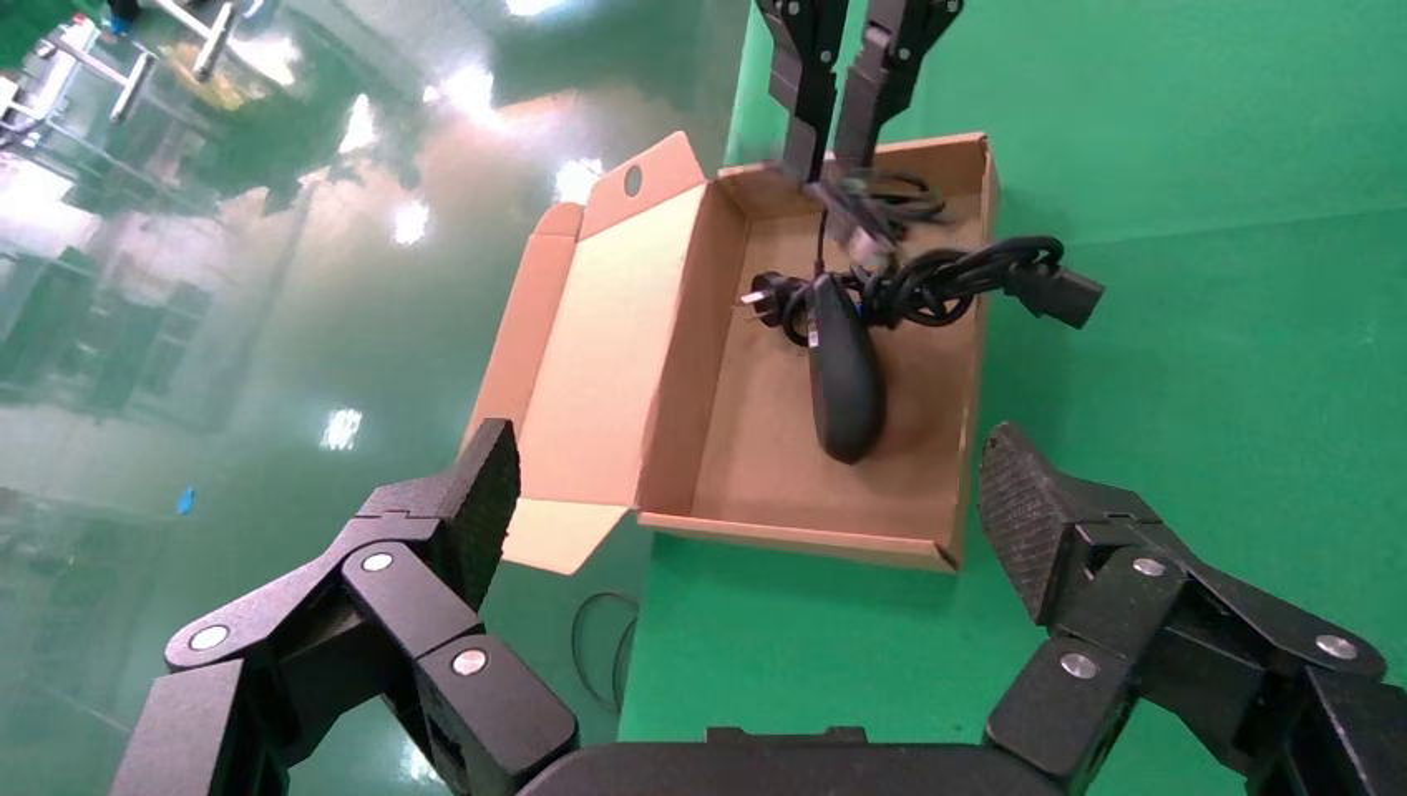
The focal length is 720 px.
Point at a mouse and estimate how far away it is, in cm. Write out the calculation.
Location: (843, 375)
Edges: (838, 286), (853, 463)
Apparent size = √((853 − 838)² + (463 − 286)²) = 178 px
Physical size ≈ 9.4 cm
Distance from the camera = focal length × physical size / apparent size = 720 × 9.4 / 178 = 38.0 cm
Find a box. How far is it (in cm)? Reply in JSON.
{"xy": [714, 355], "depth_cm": 47.7}
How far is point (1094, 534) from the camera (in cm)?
11.4
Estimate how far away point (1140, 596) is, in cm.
9.6
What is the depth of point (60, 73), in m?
3.566
